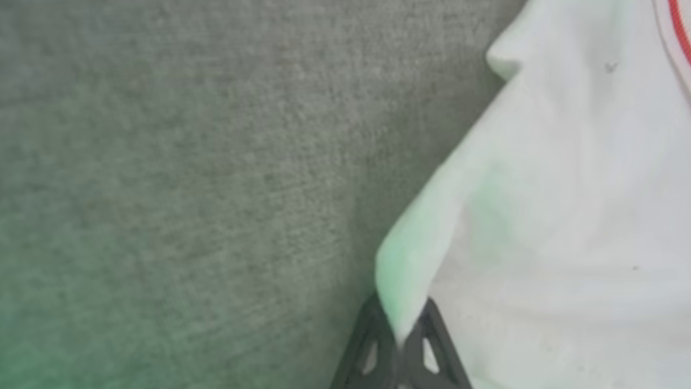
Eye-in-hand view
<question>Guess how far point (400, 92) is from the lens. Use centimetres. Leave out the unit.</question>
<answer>8.7</answer>
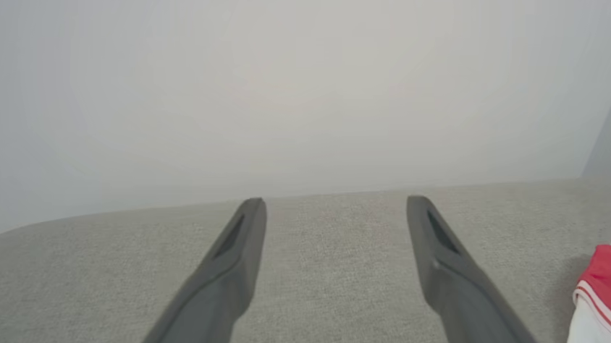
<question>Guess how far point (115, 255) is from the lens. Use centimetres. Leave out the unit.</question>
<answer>33.8</answer>
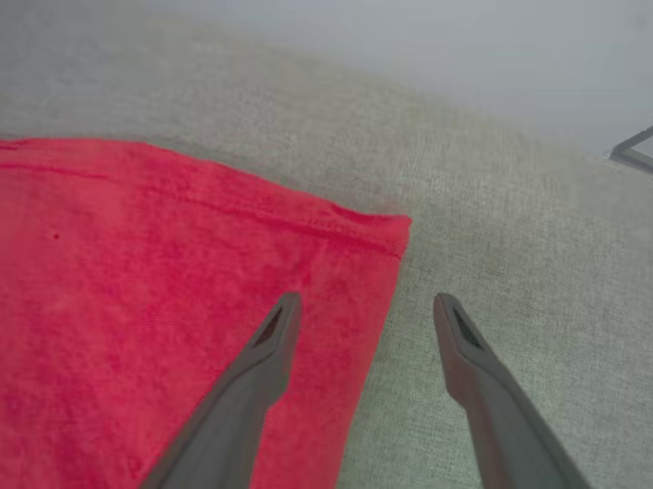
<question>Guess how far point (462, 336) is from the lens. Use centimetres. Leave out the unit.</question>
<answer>8.7</answer>
